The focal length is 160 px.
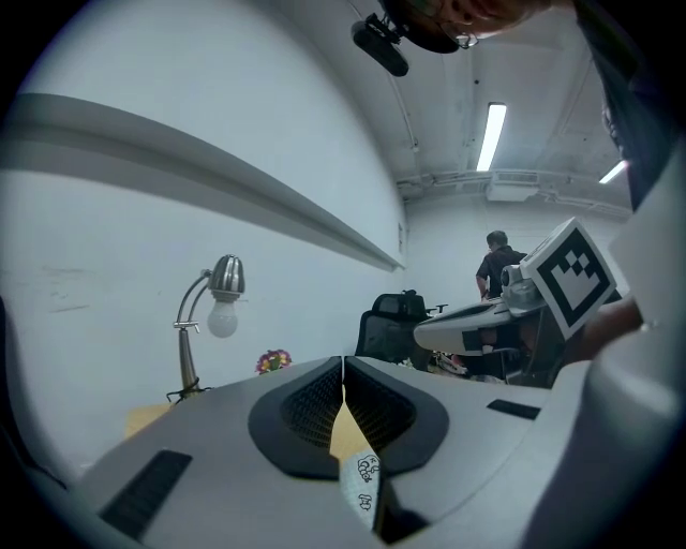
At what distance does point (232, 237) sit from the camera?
589 millimetres

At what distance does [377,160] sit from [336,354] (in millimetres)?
2377

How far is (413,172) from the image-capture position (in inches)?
103.37

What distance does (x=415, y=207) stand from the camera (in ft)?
11.65

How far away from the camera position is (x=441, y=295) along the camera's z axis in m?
3.12

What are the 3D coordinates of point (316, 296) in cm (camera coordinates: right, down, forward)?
(-17.5, 13.7, 108.1)

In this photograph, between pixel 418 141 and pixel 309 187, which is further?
pixel 418 141

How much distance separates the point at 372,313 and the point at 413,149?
2381 mm

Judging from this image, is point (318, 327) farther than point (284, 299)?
Yes

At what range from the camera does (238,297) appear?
237 millimetres

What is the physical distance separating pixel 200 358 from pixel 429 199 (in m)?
4.49

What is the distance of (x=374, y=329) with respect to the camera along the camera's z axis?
1.06 m

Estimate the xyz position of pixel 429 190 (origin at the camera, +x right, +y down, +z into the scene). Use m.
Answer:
(1.971, -1.959, 3.171)

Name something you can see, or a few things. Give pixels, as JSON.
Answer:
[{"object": "pouch", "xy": [362, 476]}]

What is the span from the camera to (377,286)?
2215mm

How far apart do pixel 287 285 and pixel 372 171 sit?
164.5cm

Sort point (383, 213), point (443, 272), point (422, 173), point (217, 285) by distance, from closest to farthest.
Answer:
1. point (217, 285)
2. point (383, 213)
3. point (422, 173)
4. point (443, 272)

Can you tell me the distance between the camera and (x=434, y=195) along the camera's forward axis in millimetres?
3331
